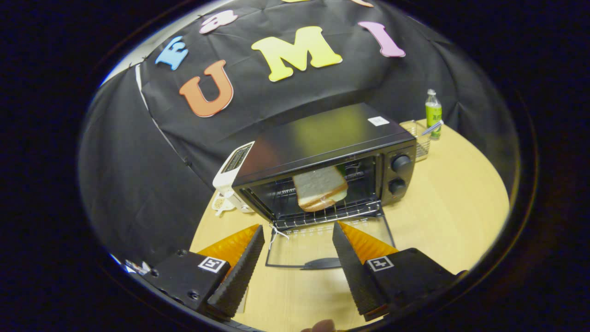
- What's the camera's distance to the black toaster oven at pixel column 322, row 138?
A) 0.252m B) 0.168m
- A
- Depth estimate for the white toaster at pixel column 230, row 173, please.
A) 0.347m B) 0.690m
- A
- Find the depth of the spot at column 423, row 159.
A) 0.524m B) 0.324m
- B
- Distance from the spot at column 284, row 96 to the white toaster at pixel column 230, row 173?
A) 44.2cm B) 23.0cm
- A
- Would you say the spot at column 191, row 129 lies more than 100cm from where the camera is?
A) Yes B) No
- B
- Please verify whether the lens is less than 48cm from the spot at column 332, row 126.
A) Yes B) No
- A
